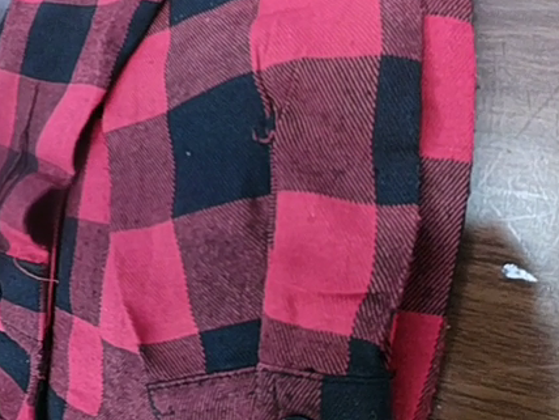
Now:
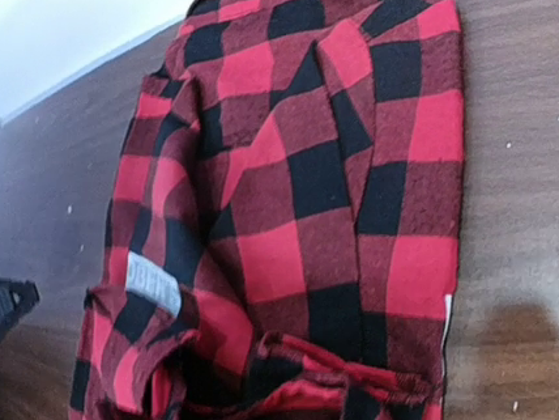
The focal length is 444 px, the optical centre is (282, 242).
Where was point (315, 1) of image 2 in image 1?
out of view
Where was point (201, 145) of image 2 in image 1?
out of view
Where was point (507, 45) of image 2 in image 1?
out of view
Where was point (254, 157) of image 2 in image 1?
out of view
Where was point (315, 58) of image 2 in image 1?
out of view
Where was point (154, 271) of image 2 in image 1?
out of view
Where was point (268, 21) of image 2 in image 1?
out of view
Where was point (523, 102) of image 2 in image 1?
out of view
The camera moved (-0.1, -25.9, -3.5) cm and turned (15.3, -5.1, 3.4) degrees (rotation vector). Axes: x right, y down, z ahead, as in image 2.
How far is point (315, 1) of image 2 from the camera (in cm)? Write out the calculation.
Match in image 1: out of view, so can't triangulate
Estimated depth ~ 25.9 cm
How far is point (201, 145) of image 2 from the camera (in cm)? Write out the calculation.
Match in image 1: out of view, so can't triangulate
Estimated depth ~ 29.6 cm
